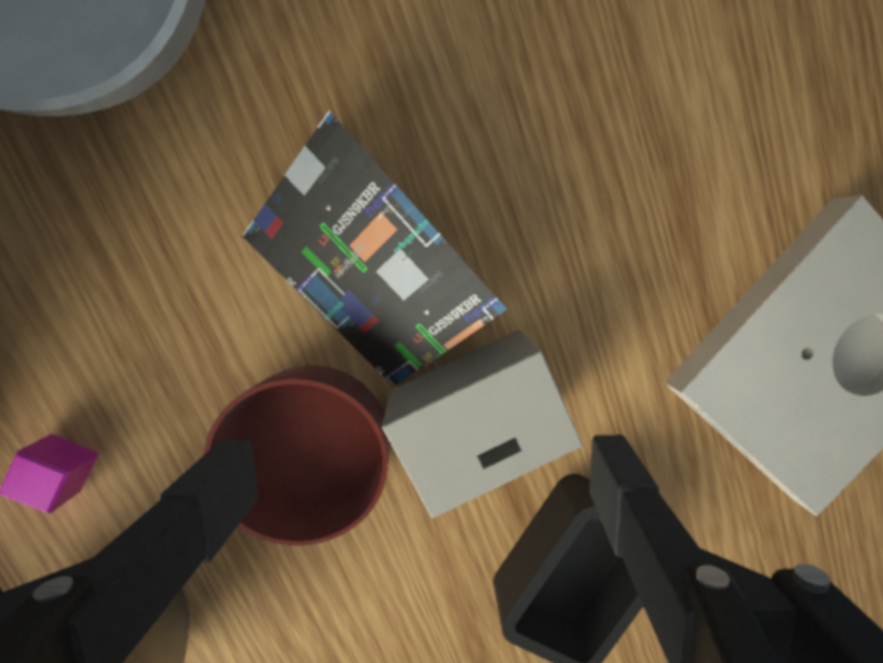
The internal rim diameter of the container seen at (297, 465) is 6.7 cm.
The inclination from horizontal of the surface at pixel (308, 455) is 0 deg.
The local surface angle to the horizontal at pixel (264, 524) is 87 deg.
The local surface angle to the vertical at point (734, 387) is 90 deg.
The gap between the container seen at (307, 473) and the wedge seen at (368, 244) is 0.9 cm.
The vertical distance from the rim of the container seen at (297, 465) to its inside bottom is 2.6 cm.
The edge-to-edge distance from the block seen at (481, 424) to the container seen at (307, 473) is 0.5 cm.
